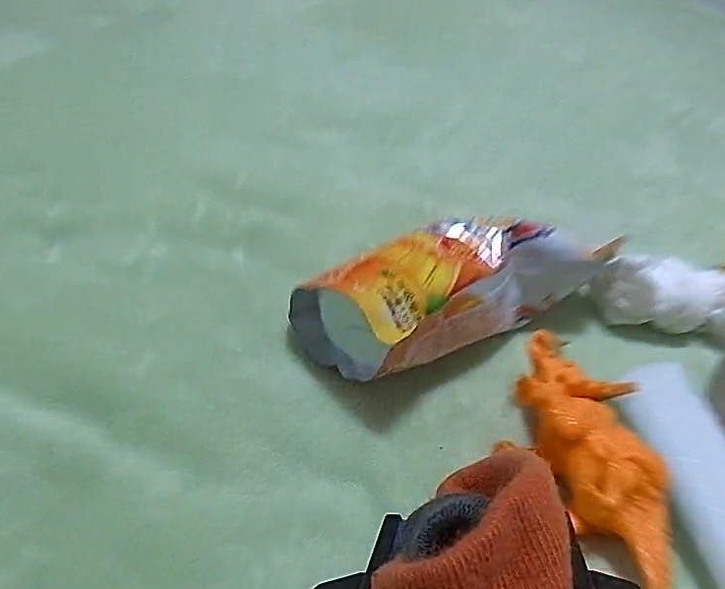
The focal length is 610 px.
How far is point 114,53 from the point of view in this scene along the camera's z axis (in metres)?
0.503

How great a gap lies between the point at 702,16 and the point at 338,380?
1.276 meters

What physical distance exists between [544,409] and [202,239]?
7.10 inches

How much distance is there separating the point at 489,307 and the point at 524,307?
31 mm

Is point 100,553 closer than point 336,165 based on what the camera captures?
Yes

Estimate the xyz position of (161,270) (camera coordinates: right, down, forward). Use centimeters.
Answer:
(-9.2, -1.3, 26.8)

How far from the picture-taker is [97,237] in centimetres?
28.6

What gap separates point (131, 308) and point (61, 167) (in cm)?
15.5

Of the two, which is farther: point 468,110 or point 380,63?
point 380,63

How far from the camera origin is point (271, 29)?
0.555 m

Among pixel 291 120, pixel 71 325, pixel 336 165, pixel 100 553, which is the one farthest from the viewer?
pixel 291 120

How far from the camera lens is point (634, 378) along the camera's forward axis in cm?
22.0

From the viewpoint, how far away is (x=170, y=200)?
0.314 m

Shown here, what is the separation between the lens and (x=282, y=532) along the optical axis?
17.6cm

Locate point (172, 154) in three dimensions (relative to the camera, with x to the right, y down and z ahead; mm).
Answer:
(-117, -87, 352)

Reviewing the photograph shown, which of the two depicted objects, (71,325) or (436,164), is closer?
(71,325)

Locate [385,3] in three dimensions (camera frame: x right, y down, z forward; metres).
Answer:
(0.012, -0.348, 0.664)

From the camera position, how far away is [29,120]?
0.396m

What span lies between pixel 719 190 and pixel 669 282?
0.214m

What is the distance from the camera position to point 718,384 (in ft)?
0.740

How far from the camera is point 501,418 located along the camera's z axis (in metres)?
0.217

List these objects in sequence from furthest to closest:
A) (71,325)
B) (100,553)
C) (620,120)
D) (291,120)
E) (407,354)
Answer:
1. (620,120)
2. (291,120)
3. (71,325)
4. (407,354)
5. (100,553)

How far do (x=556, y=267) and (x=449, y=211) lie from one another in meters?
0.093
